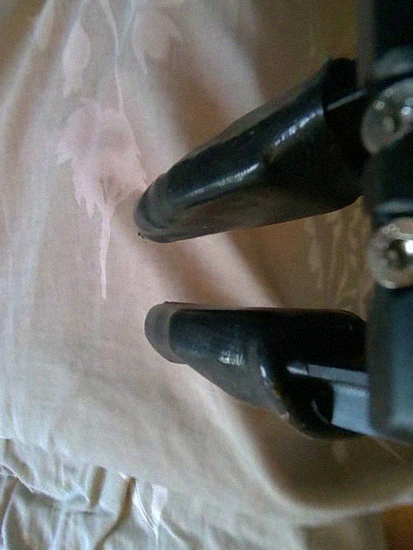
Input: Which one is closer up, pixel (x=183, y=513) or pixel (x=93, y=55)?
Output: Pixel (x=93, y=55)
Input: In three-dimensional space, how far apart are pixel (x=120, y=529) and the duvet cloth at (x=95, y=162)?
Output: 13.8 inches
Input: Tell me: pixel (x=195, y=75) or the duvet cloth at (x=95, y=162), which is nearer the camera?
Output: Pixel (x=195, y=75)
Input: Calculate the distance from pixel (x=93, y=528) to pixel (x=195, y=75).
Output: 16.7 inches
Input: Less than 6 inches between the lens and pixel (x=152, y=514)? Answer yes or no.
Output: No
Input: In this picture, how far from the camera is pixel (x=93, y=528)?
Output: 14.1 inches
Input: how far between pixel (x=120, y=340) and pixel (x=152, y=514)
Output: 9.0 inches
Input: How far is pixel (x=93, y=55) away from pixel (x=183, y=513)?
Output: 13.8 inches
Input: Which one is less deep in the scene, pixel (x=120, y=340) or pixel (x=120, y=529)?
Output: Pixel (x=120, y=340)
